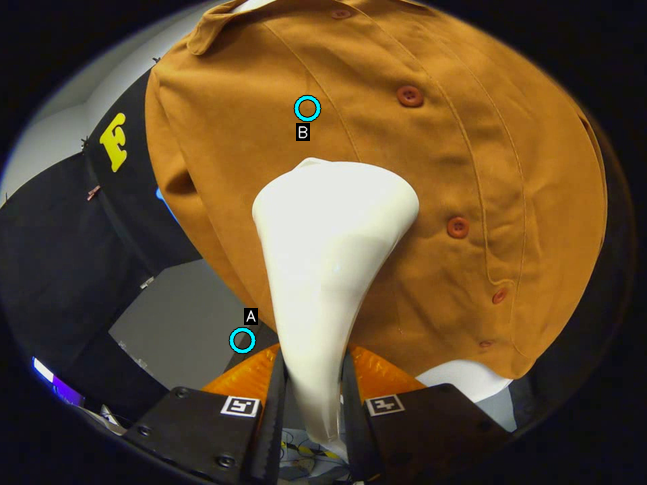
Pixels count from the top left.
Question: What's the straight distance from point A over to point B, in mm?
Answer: 258

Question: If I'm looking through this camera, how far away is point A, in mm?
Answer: 211

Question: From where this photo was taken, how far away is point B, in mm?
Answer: 124

